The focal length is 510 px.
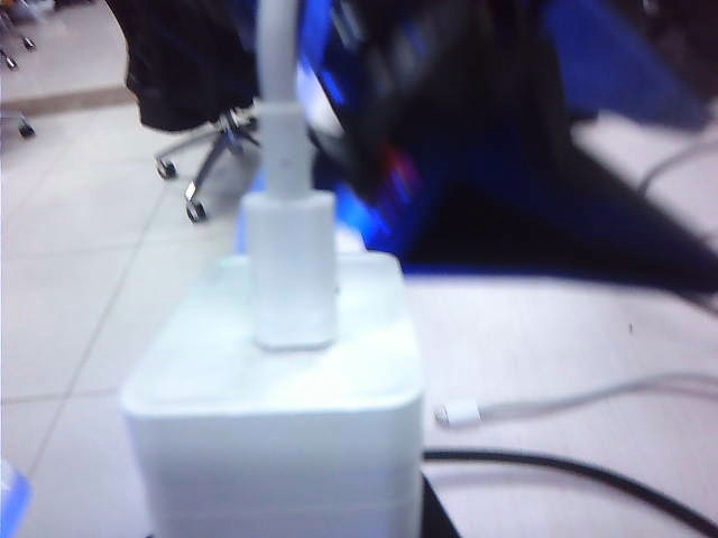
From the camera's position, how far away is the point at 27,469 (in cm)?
122.0

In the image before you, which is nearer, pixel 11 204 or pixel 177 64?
pixel 177 64

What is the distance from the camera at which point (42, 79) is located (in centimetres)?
305.1

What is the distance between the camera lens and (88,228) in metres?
1.921

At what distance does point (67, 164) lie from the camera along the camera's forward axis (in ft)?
7.645

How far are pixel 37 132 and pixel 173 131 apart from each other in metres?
1.424

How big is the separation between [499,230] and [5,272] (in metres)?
2.105

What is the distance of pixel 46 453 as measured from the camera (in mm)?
1241

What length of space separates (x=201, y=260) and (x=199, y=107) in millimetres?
488

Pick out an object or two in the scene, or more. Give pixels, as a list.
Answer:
- black cable (563, 462)
- white charger (275, 437)

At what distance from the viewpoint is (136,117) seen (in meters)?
2.632

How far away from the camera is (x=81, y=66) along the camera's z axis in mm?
3124

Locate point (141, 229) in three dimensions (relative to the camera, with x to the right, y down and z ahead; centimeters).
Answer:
(-81.6, -13.9, 186.7)

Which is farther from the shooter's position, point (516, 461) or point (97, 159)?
point (97, 159)

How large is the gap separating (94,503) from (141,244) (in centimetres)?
91.7

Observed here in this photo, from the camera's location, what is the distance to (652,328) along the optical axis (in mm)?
359

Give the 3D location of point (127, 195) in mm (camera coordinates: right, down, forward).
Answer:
(-956, -288, 2057)

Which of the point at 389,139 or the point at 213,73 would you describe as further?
the point at 213,73
